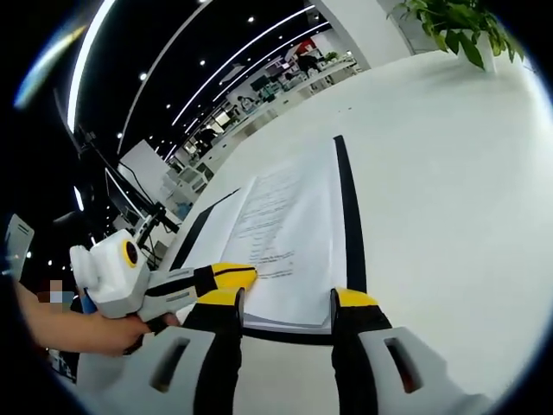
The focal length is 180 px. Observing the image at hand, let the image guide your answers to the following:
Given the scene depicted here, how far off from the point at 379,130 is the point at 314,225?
20.1cm

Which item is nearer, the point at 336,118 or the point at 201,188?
the point at 336,118

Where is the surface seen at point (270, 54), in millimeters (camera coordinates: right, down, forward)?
(-449, -5404, 4569)

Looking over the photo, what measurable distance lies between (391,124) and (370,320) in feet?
0.948

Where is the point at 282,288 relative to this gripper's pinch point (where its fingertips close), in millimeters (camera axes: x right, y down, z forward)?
(-6, 7, 27)

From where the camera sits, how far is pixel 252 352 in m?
0.132

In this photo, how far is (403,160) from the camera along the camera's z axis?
6.86 inches

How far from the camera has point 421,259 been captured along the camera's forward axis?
0.338ft

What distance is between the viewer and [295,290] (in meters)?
0.141

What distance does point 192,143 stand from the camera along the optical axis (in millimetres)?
4919

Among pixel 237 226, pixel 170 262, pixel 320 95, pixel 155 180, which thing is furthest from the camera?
pixel 155 180

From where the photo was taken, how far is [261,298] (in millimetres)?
157

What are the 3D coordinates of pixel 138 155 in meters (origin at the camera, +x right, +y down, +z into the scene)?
(-3.667, -1.416, 3.361)

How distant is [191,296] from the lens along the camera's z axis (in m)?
0.144

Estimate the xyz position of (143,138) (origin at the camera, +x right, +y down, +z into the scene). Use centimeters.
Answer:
(-394.9, -203.3, 367.6)

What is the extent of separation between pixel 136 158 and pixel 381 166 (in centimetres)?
506.1

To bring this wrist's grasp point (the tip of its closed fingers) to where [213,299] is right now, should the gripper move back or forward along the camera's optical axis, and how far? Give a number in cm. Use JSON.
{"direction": "back", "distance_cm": 3.9}

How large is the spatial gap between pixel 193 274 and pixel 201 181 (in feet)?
10.549

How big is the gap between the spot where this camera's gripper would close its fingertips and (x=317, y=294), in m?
0.022

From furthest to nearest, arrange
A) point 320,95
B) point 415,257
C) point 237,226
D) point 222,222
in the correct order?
point 320,95 → point 222,222 → point 237,226 → point 415,257

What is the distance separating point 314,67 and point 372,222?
4.480 meters

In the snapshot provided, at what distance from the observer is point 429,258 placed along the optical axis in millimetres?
99

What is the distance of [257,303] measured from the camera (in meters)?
0.156

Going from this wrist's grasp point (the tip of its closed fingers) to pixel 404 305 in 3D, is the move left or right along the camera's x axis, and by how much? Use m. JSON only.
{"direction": "right", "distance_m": 0.078}

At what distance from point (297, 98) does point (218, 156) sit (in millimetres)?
1457

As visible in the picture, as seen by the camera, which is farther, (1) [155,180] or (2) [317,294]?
(1) [155,180]
